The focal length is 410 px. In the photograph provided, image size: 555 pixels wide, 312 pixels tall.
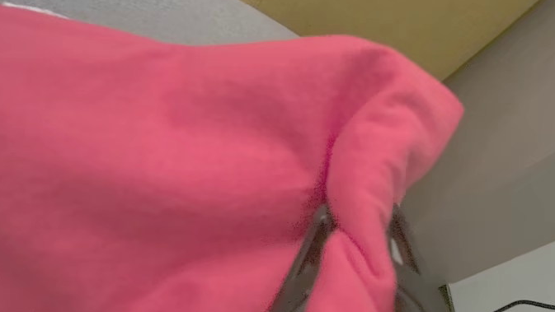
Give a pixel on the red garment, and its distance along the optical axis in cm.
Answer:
[72, 182], 9.7 cm

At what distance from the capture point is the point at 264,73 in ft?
0.33

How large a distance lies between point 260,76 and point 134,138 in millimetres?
32

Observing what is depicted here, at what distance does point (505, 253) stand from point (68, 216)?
67.7 centimetres

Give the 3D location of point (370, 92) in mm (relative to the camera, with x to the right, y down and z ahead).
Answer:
(21, -15, 92)

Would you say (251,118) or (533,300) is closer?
(251,118)

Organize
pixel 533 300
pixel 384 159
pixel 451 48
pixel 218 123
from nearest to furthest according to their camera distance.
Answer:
pixel 384 159
pixel 218 123
pixel 451 48
pixel 533 300

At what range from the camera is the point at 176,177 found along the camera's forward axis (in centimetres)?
9.6

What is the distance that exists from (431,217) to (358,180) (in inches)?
19.46

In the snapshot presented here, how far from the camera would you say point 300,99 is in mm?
96

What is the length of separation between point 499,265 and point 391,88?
2.285ft

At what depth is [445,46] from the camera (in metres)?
0.50

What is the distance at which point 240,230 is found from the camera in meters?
0.09

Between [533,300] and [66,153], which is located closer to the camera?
[66,153]

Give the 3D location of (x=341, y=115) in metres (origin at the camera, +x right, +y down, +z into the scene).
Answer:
(0.015, -0.009, 0.094)

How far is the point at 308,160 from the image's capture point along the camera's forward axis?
0.318ft

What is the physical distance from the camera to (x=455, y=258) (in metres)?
0.62

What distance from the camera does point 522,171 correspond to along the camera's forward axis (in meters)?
0.43
